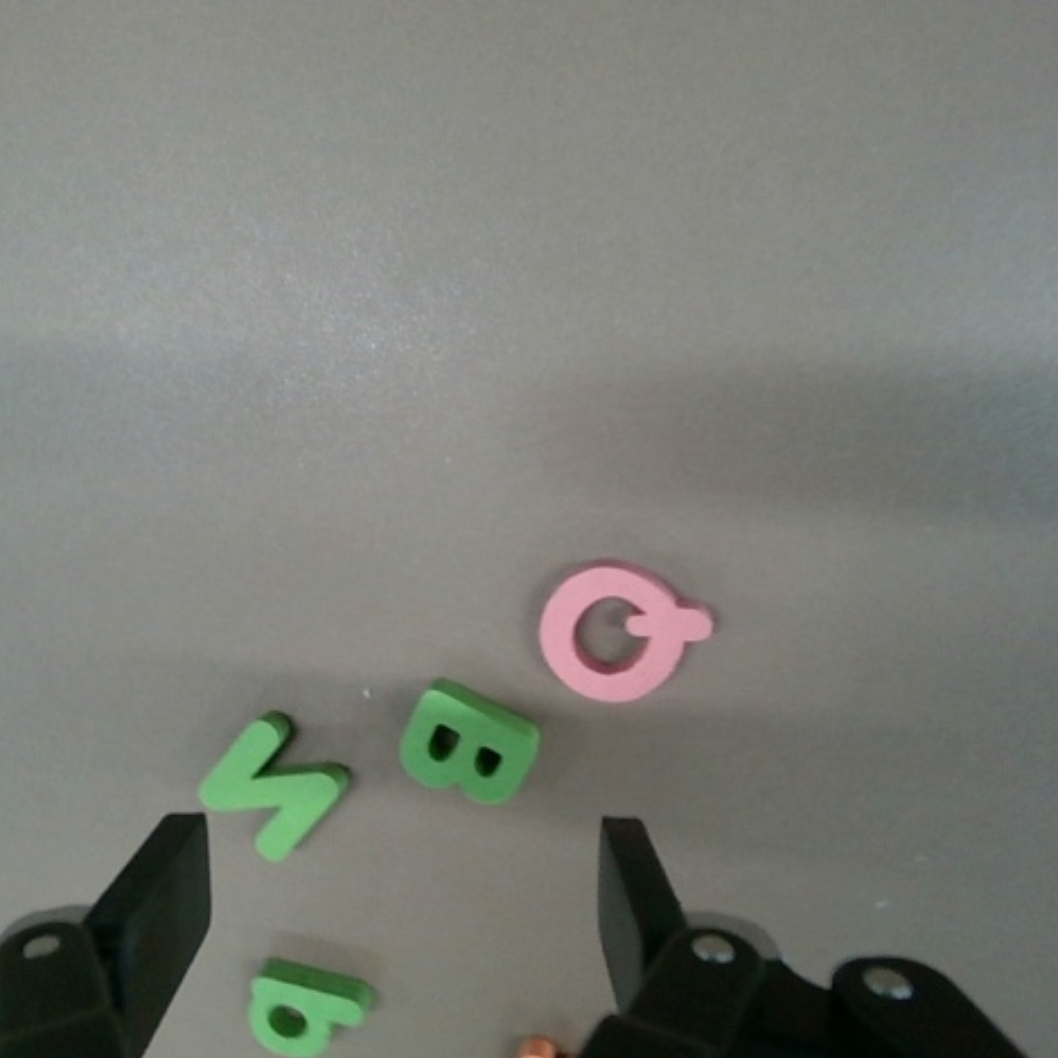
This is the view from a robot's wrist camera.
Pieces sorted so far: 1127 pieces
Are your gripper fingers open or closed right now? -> Open
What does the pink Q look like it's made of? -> It looks like it's made of foam or painted wood.
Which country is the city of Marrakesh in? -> Morocco
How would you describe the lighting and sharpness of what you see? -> Dim, soft light and slightly grainy
What's the depth to the letters located at 468,745, in cm? Roughly is fine. -> 22cm.
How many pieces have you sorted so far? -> I have sorted 1127 pieces so far.
